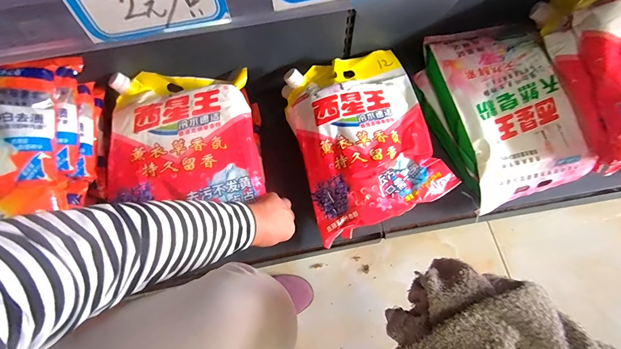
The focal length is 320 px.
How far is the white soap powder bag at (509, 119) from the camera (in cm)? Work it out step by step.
Edges: (482, 28), (540, 191)
Real size ≈ 32.6 cm
Size in pixels = sqrt((540 - 482)^2 + (191 - 28)^2) = 173 px
Depth = focal length * real size / size in pixels = 320 * 32.6 / 173 = 60.3 cm
